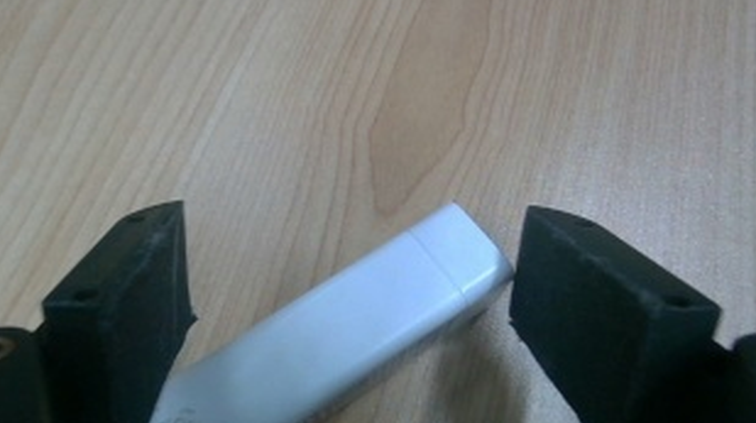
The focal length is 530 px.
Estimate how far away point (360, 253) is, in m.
0.125
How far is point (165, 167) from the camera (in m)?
0.141
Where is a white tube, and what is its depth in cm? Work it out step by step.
Position in the image: (240, 404)
Edge pixels: (264, 322), (329, 410)
Apparent size = sqrt((329 - 264)^2 + (410 - 322)^2) = 109 px
Actual size: about 2.0 cm
Depth = focal length * actual size / apparent size = 530 * 2.0 / 109 = 9.7 cm
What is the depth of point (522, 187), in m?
0.128
